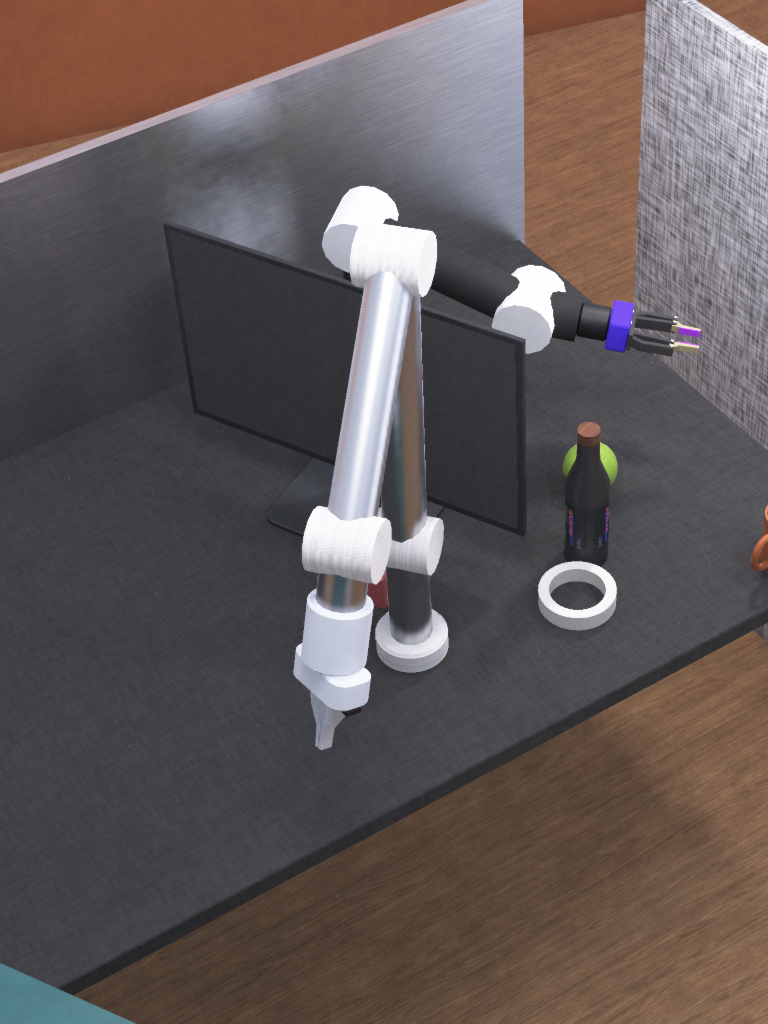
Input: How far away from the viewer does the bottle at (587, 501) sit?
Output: 2.58 m
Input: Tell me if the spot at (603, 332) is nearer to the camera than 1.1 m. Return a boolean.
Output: False
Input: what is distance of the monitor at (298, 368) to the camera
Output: 2.64 m
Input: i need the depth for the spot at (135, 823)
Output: 2.40 m
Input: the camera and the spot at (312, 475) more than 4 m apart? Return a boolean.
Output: False
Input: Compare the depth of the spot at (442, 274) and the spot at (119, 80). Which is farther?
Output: The spot at (119, 80)
